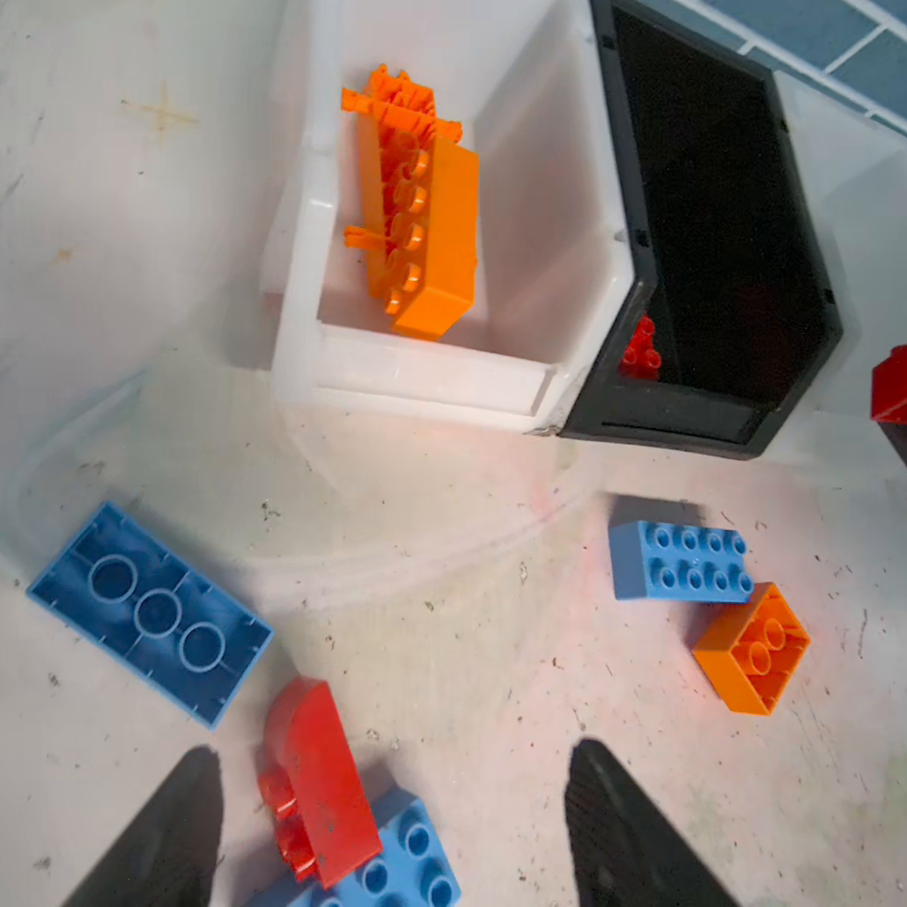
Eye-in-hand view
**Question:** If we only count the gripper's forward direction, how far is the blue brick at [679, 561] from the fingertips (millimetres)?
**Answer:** 148 millimetres

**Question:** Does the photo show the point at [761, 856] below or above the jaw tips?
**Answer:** below

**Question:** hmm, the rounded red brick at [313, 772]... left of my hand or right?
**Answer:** left

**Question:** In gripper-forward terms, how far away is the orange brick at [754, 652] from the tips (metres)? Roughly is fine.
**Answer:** 0.13 metres

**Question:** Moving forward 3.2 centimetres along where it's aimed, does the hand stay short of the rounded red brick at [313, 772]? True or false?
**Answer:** true

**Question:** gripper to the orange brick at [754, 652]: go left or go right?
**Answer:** right

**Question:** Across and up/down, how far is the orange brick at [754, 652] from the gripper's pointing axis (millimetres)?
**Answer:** right 165 millimetres, then down 124 millimetres

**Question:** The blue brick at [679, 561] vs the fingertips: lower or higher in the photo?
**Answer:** higher

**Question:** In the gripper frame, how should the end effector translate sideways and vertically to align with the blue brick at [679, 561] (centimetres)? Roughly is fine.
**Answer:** right 13 centimetres, then down 9 centimetres

